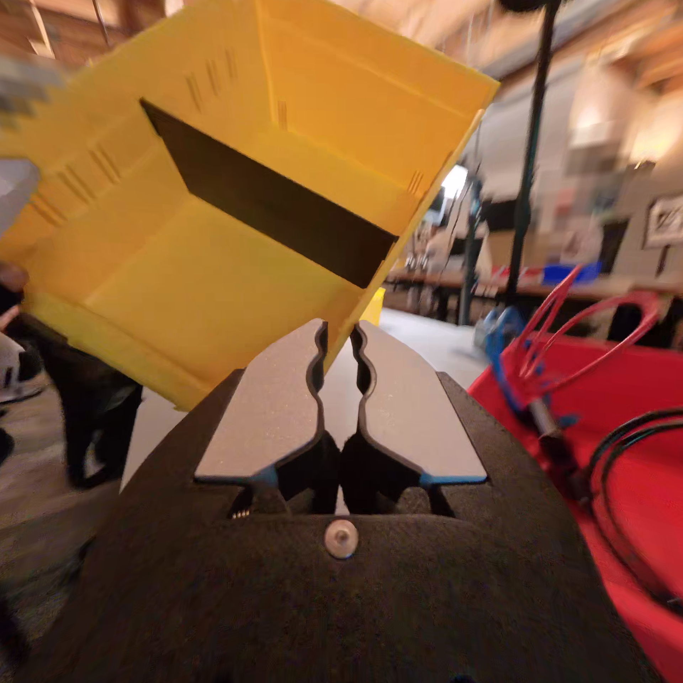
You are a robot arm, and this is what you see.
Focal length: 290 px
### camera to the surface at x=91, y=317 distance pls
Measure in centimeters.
17 cm

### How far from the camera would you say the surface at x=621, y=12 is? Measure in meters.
3.14 m

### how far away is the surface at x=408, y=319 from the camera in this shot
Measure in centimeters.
94 cm

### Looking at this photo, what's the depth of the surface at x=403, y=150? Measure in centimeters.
26 cm

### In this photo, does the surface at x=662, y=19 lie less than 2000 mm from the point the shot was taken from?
no

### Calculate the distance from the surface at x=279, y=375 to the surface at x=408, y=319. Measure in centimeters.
88 cm

